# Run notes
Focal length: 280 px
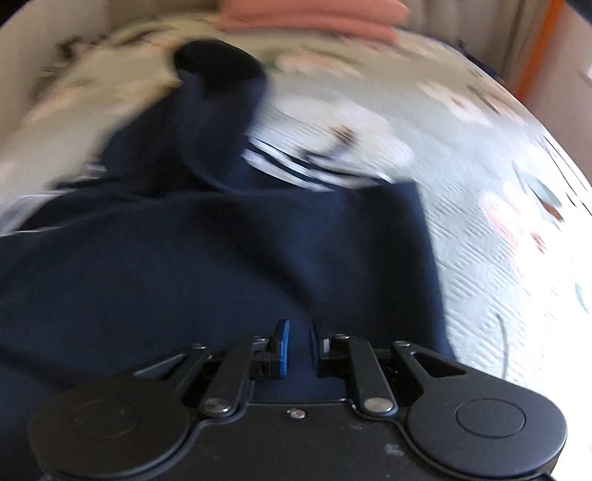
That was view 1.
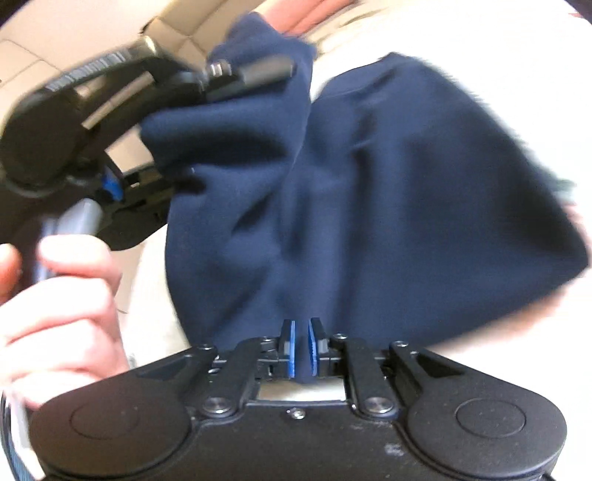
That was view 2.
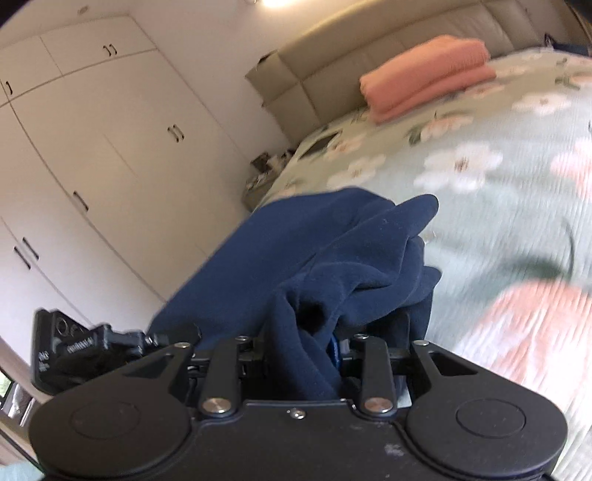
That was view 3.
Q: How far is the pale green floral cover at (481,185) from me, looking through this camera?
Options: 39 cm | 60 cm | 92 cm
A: 39 cm
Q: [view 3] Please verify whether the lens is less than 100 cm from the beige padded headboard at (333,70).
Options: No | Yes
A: No
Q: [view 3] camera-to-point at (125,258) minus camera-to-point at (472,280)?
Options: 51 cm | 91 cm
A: 91 cm
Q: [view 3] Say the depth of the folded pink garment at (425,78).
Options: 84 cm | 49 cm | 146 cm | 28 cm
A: 84 cm
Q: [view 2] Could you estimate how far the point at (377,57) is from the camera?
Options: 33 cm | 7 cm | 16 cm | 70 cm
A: 33 cm
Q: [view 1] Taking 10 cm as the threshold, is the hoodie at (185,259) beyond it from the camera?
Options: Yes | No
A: Yes
